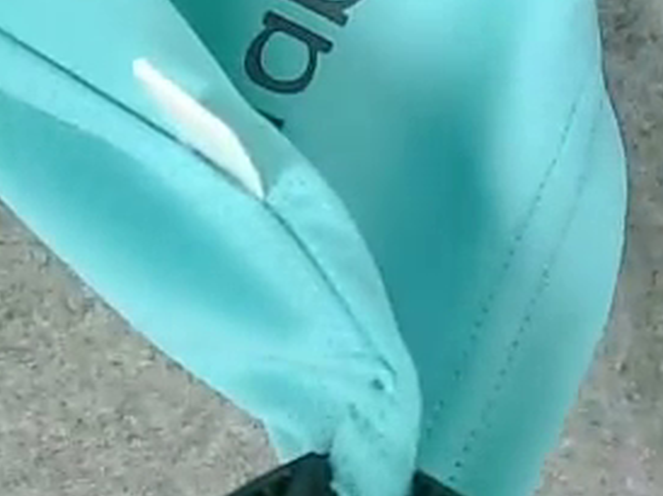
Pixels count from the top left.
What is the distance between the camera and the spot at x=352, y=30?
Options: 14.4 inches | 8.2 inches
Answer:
8.2 inches
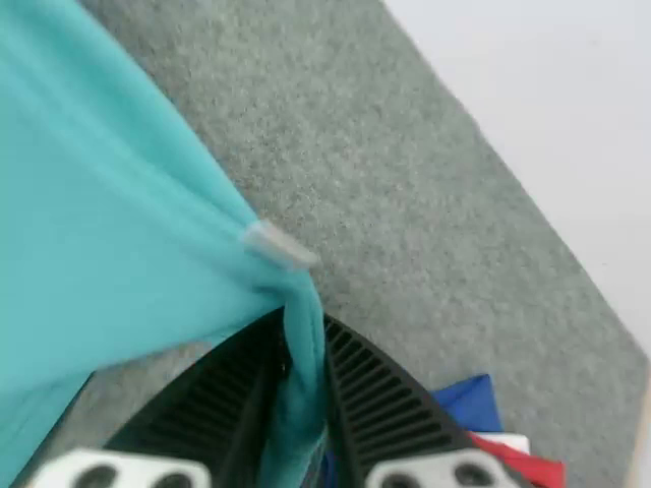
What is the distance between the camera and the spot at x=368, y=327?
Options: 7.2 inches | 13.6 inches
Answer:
13.6 inches
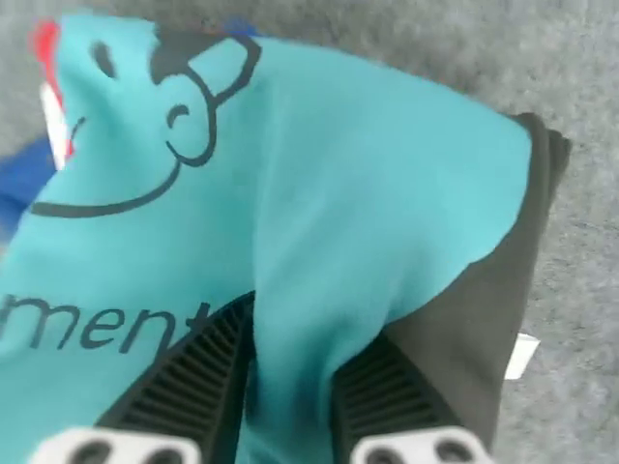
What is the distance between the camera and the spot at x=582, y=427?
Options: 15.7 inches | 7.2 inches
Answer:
7.2 inches
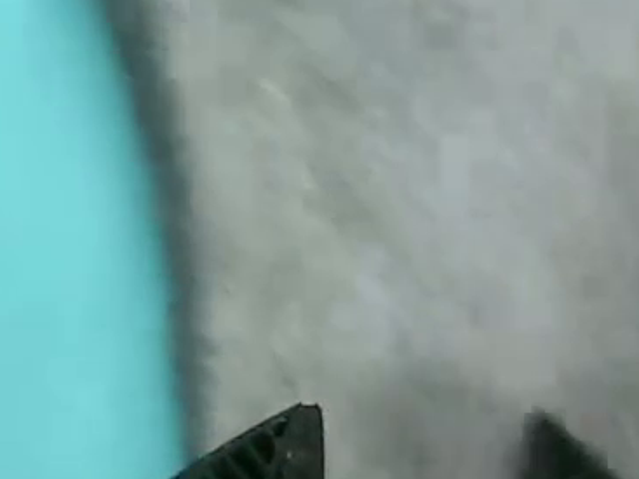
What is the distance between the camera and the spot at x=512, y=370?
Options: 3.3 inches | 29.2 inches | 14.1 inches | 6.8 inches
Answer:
6.8 inches
